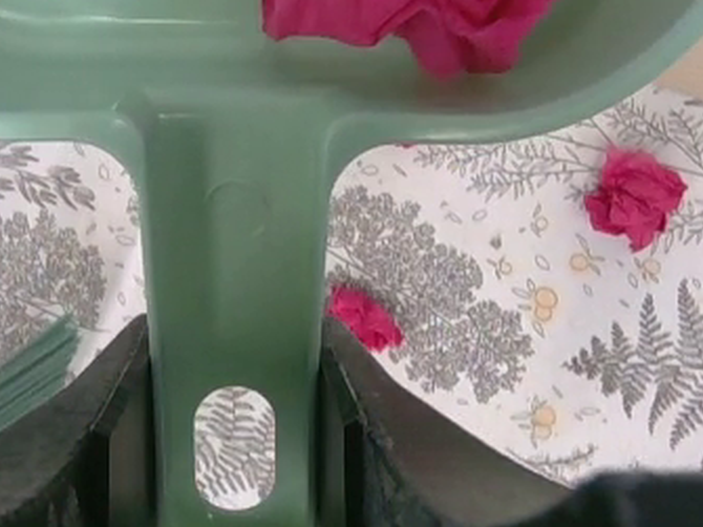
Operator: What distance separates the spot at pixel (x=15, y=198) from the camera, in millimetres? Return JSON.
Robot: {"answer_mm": 439}
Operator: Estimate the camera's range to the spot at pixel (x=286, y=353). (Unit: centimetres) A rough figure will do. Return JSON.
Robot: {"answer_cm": 13}
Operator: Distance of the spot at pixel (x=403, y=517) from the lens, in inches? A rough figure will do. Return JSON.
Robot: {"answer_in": 3}
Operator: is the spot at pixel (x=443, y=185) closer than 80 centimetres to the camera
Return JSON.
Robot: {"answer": true}
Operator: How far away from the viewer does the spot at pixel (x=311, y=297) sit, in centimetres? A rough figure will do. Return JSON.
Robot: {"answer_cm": 12}
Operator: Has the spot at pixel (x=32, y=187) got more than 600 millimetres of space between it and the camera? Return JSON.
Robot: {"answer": false}
